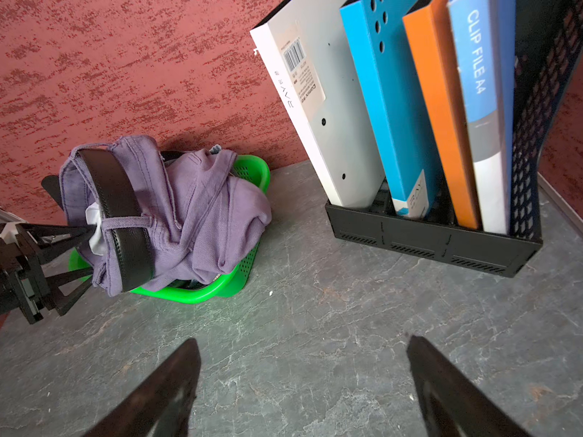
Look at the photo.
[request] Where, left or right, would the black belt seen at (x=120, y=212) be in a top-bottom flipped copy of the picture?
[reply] Left.
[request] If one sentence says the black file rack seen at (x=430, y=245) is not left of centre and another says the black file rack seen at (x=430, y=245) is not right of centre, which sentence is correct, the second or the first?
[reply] The first.
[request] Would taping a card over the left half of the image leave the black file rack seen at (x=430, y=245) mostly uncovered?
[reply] Yes.
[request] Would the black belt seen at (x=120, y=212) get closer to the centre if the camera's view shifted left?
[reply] Yes.
